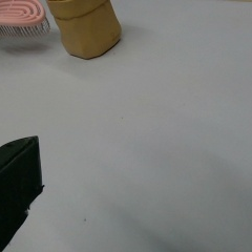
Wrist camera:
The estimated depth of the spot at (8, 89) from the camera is 30.1 cm.
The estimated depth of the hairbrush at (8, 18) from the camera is 33.8 cm.
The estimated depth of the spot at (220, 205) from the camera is 14.9 cm.
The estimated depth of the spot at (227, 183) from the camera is 15.8 cm.
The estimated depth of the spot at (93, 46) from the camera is 30.0 cm.
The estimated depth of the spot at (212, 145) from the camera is 18.1 cm.
